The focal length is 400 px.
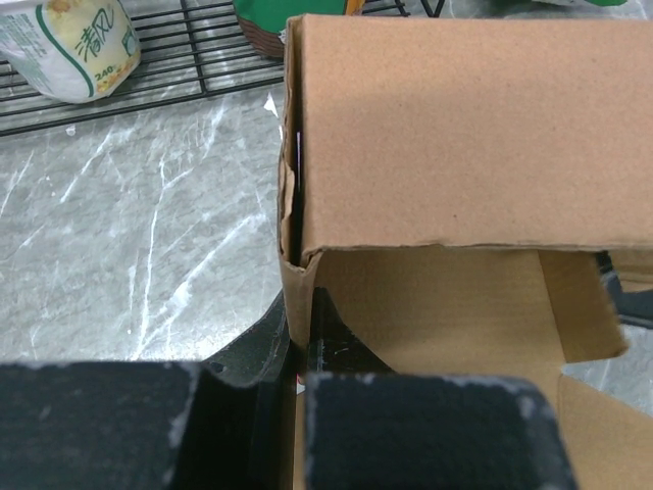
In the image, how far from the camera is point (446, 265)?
0.16 m

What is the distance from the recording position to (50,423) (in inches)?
1.21

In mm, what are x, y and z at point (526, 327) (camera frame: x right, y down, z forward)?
(80, 32, 157)

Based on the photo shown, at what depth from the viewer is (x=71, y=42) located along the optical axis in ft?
0.94

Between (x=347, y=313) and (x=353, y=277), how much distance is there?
0.049 ft

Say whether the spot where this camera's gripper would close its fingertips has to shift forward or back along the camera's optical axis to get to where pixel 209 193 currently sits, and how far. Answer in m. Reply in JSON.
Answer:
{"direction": "forward", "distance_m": 0.190}

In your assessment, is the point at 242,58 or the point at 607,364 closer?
the point at 607,364

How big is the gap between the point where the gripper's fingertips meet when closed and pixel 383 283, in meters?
0.03

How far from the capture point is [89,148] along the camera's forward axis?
0.34 m

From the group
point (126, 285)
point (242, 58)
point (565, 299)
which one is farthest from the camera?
point (242, 58)

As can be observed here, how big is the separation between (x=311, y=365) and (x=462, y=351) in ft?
0.33

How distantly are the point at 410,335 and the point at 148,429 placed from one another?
13.6 cm

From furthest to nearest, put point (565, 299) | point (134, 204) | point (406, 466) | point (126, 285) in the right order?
point (134, 204) → point (126, 285) → point (565, 299) → point (406, 466)

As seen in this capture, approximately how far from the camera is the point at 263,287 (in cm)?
31.9

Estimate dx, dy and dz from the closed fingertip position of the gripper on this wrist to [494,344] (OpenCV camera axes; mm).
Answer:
(73, 21, 9)

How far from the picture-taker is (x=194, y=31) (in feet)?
1.26

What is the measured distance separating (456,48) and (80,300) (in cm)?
32.3

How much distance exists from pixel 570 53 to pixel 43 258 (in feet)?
1.19

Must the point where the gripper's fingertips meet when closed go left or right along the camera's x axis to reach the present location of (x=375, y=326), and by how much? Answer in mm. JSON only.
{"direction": "right", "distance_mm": 26}

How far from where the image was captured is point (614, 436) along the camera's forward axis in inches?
5.98

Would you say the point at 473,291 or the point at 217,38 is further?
the point at 217,38

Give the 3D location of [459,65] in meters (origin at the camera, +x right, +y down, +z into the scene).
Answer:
(0.025, -0.034, 0.075)

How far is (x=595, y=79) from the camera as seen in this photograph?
7.5 centimetres

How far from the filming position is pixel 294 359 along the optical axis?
8.4cm

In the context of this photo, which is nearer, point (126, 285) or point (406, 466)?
point (406, 466)

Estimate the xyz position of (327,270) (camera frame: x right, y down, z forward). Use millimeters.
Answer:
(1, 9, 166)

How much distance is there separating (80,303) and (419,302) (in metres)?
0.27
